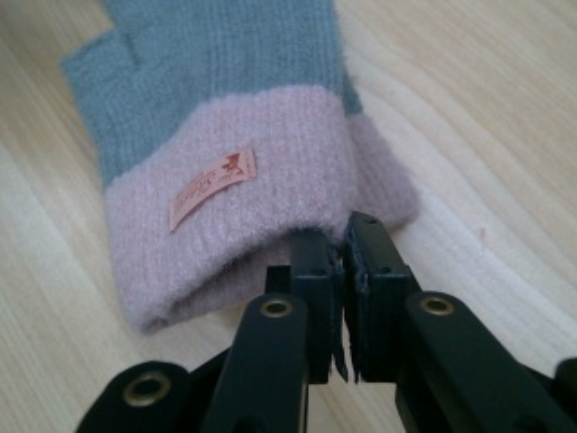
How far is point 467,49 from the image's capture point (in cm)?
19.0

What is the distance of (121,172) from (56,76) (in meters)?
0.070

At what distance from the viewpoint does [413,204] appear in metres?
0.167

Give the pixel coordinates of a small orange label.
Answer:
(213, 188)

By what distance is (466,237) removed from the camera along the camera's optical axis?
16.3cm

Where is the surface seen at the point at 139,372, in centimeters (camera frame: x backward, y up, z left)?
(-5.9, -2.3, 2.2)

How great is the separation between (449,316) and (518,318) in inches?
4.37

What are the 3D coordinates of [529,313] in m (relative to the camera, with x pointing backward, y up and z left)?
(-0.154, -0.039, -0.097)

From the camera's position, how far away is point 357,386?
0.484ft

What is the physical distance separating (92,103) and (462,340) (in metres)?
0.184

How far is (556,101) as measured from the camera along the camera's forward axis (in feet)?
0.593

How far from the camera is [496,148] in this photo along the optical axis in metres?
0.175

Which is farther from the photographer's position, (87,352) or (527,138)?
(527,138)

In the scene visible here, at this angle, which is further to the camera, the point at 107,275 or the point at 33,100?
the point at 33,100

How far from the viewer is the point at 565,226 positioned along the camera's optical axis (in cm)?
16.4

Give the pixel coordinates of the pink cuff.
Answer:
[233, 224]

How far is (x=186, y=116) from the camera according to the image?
0.158 metres

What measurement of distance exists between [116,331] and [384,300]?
123 mm
